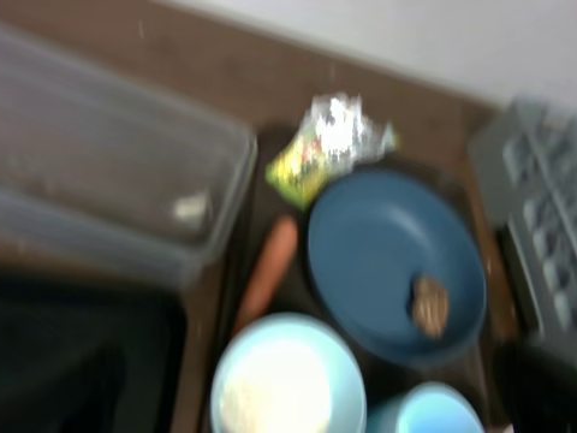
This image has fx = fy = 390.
[INFO] end effector line-up move for the brown tray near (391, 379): 0.08 metres right, 0.23 metres down
[INFO] forward distance from the jaw tips along the approach axis to the brown tray: 0.20 metres
